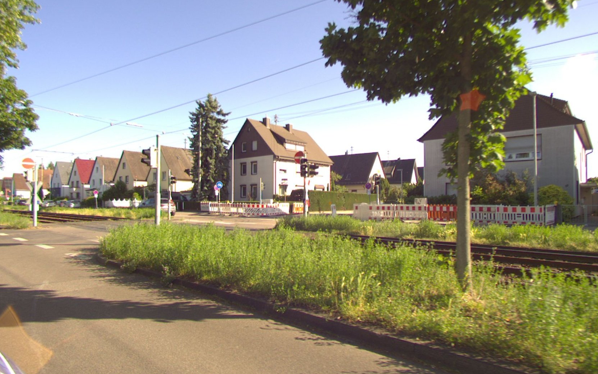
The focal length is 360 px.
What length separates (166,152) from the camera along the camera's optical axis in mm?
60314

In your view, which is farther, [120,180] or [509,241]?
[120,180]

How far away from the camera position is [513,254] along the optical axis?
390 inches

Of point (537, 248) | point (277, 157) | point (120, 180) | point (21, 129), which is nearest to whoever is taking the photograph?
point (537, 248)

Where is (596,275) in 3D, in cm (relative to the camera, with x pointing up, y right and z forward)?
(-176, 606, 740)

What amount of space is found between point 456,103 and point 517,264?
5958 mm

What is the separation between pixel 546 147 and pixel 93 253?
27470 mm

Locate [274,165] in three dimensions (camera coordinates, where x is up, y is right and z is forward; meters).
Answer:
(2.44, -2.85, 42.24)

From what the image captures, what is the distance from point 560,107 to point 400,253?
2578 centimetres

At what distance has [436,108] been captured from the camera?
4.82m

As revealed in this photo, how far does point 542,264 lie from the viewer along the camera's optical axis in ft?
26.9

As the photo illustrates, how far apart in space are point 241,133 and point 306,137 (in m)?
11.2

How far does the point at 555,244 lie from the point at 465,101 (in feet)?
27.2

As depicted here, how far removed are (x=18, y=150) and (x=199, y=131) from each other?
2016cm

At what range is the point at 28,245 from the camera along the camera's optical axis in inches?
481

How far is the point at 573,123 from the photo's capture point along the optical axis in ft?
78.4

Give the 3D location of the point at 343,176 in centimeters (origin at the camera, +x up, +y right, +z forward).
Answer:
(173, 776, 6365)

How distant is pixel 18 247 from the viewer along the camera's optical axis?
11.4 m

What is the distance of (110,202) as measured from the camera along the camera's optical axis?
58.4 meters

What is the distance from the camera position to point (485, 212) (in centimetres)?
1989

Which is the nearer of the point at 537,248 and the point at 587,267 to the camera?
the point at 587,267

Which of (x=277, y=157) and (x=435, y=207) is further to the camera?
(x=277, y=157)

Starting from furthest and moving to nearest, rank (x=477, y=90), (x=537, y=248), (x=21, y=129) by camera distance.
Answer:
(x=21, y=129)
(x=537, y=248)
(x=477, y=90)
